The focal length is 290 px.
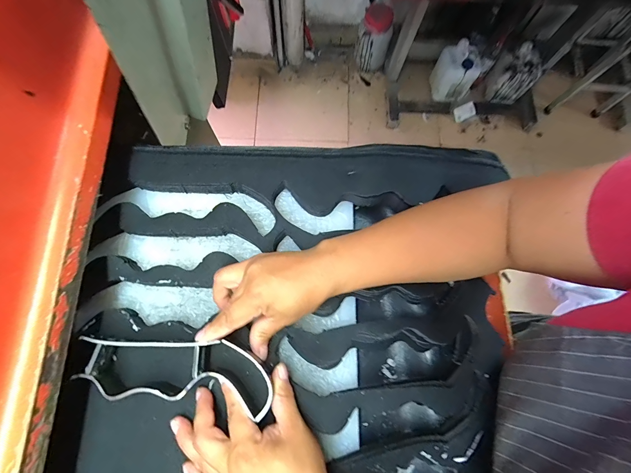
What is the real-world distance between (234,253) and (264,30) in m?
1.385

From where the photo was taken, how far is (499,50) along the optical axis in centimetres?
134.9

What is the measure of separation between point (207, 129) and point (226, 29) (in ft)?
0.653

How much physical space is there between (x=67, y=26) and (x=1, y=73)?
0.087 meters

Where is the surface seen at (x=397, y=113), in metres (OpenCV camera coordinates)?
(0.448, -0.673, 1.606)

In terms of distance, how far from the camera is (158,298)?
346 mm

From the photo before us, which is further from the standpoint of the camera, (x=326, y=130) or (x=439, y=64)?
(x=326, y=130)

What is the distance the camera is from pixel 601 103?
151.4 cm

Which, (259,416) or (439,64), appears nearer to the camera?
(259,416)

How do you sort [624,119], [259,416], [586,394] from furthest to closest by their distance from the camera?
[624,119]
[259,416]
[586,394]

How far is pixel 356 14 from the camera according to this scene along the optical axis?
1415 mm

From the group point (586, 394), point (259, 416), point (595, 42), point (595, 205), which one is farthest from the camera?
point (595, 42)

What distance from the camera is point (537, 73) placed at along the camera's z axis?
1415 millimetres

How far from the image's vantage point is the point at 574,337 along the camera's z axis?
0.664ft

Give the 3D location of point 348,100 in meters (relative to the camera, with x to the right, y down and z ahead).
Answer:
(0.189, -0.767, 1.650)

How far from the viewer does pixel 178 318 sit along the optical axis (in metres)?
0.340

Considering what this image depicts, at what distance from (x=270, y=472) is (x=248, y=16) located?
1584mm

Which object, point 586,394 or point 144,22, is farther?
point 144,22

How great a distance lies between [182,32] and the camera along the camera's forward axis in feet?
1.096

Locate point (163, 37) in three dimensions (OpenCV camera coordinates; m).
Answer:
(-0.174, -0.229, 0.336)

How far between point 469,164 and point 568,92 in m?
1.729

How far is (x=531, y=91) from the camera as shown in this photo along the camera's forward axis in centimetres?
150.9

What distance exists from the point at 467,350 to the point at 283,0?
1532 millimetres
